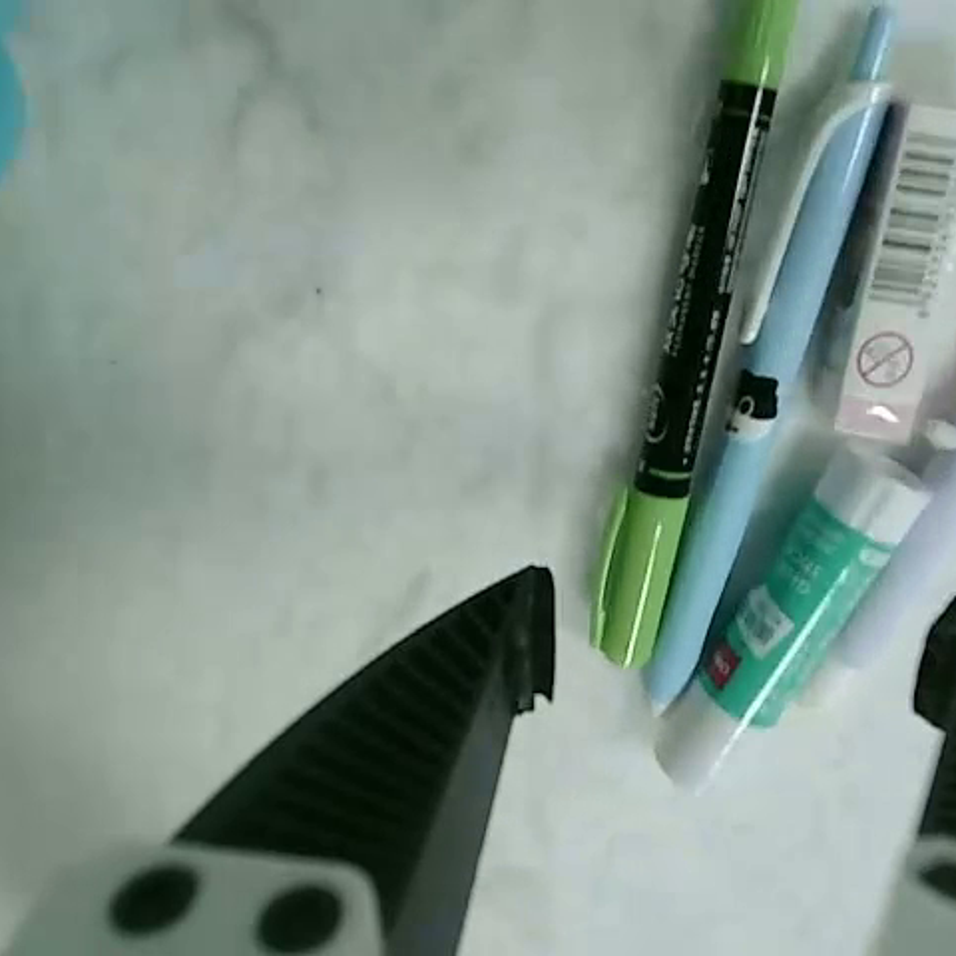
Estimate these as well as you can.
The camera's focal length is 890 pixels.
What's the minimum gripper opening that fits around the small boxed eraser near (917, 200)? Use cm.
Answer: About 2.0 centimetres
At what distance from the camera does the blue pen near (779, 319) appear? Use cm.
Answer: About 17.5 centimetres
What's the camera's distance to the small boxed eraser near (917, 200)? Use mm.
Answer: About 170 millimetres
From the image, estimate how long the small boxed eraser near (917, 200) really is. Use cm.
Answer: About 6.3 centimetres
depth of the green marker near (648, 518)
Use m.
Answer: About 0.185 metres
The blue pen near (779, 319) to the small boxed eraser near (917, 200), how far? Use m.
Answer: About 0.033 metres
